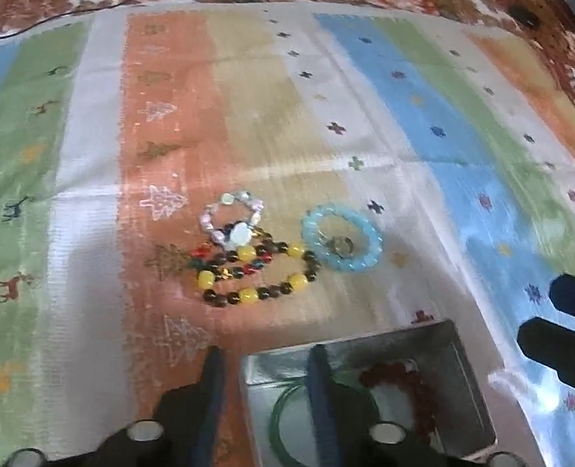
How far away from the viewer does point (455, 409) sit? Its depth is about 229 mm.
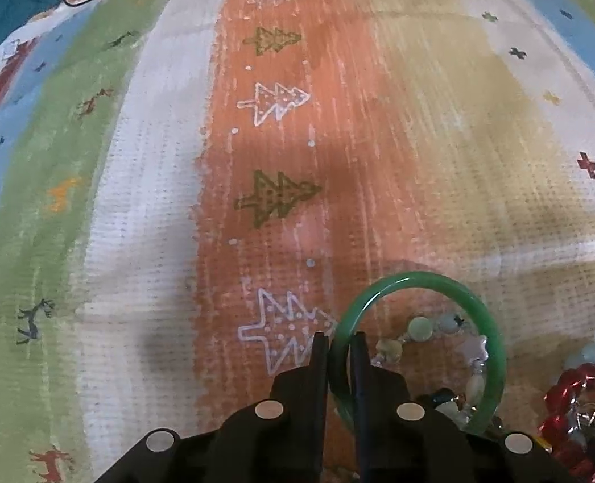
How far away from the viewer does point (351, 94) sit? Its depth is about 196 mm.
